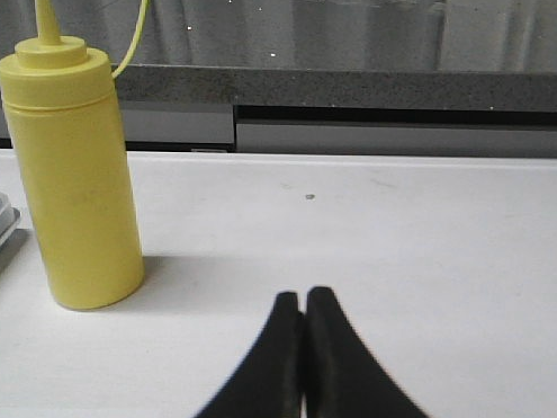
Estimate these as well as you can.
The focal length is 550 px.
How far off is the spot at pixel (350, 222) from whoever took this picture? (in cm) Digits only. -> 47.7
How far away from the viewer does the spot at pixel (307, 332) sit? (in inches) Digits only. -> 3.7
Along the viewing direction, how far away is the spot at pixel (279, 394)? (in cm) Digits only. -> 7.7
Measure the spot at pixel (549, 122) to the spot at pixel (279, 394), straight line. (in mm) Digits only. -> 590
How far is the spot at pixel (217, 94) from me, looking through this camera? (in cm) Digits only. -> 55.9
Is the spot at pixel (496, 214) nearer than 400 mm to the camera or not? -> No
